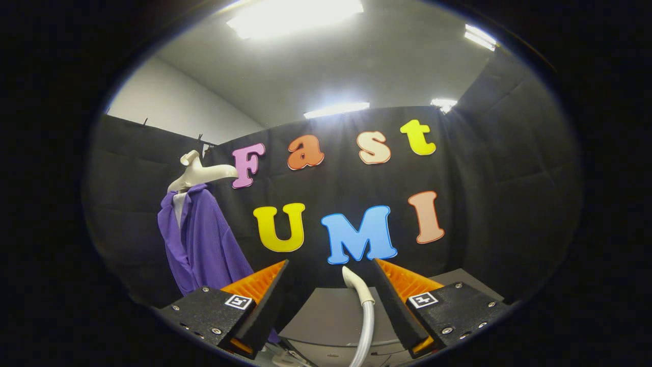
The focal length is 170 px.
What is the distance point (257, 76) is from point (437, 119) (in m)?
2.26

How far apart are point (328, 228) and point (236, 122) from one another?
2475 mm

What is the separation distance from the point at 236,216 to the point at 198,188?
2.117 ft

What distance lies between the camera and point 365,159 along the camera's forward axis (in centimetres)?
87.6

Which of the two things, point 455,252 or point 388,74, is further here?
point 388,74

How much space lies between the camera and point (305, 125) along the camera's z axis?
1035 millimetres

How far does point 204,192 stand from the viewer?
339 millimetres

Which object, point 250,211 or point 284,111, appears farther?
point 284,111

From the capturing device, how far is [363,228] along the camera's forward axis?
31.03 inches

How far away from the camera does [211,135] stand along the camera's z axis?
161.4 cm

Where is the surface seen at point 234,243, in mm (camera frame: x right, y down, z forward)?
(-236, 149, 338)

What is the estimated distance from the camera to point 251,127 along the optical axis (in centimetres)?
260.0

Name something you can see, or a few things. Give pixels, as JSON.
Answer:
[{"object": "tabletop", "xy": [326, 316]}, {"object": "white steamer hose", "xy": [368, 321]}]

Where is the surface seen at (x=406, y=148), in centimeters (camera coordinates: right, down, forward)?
(41.3, -26.2, 83.1)

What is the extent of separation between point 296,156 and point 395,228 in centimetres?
72.4

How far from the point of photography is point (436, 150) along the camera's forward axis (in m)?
0.77

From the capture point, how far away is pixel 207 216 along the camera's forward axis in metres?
0.32

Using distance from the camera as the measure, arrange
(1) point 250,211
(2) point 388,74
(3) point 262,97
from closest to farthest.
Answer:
(1) point 250,211
(2) point 388,74
(3) point 262,97
